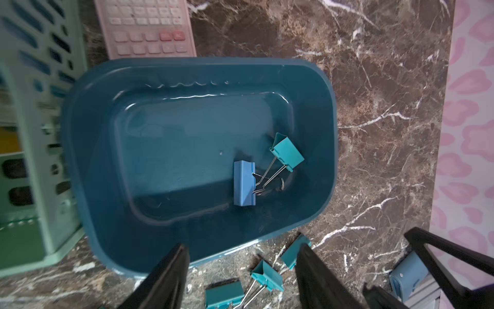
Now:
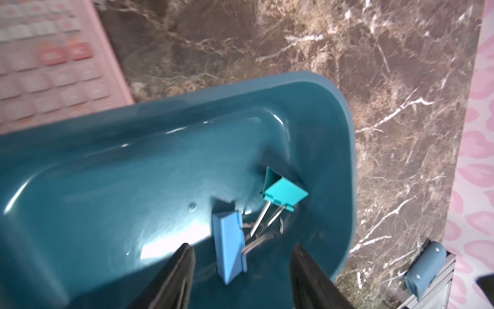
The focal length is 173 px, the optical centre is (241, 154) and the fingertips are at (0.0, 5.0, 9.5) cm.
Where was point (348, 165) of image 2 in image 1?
[332, 139]
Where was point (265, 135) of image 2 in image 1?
[276, 113]
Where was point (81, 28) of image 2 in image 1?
[182, 24]
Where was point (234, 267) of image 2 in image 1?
[247, 199]
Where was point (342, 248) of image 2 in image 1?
[320, 204]
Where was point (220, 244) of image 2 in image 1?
[238, 180]
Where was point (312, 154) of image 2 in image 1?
[308, 128]
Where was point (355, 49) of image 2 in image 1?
[344, 66]
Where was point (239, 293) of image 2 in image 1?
[248, 220]
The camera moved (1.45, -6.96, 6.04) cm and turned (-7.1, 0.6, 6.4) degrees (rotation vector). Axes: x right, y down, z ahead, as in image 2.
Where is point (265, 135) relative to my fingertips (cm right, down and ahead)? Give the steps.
Same point in image 1: (276, 113)
Lens distortion: small
Without the rotation = (276, 113) rotated by (7.1, -0.6, -6.4) degrees = (269, 86)
Disparity in y = 86 − 135 = -49 px
Pixels from centre = 86 − 154 = -68 px
Depth = (focal length × move down − pixels from centre × move ahead) / disparity = (173 × (-6.96) − (-68) × 6.04) / (-49) = (-1204.08 − (-410.72)) / (-49) = -793.36 / (-49) = 16.2 cm
Right of the camera ≈ 2.2 cm
Down from the camera ≈ -1.6 cm
Offset = (right, down, depth) − fingertips = (2.2, -1.6, 16.2) − (0.0, 5.0, 9.5) = (2.2, -6.6, 6.7) cm
If I closed now, would that point be between the fingertips? no
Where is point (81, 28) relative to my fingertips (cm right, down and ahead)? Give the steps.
Same point in image 1: (182, 24)
Lens distortion: small
Without the rotation = (182, 24) rotated by (7.1, -0.6, -6.4) degrees = (156, -5)
Disparity in x = 156 − 81 = 75 px
Pixels from centre = 156 − 241 = -85 px
Depth = (focal length × move right − pixels from centre × move ahead) / disparity = (173 × 1.45 − (-85) × 6.04) / 75 = (250.85 − (-513.4)) / 75 = 764.25 / 75 = 10.2 cm
Right of the camera ≈ -9.4 cm
Down from the camera ≈ -7.0 cm
Offset = (right, down, depth) − fingertips = (-9.4, -7.0, 10.2) − (0.0, 5.0, 9.5) = (-9.4, -12.0, 0.7) cm
If I closed now, would that point be between the fingertips? no
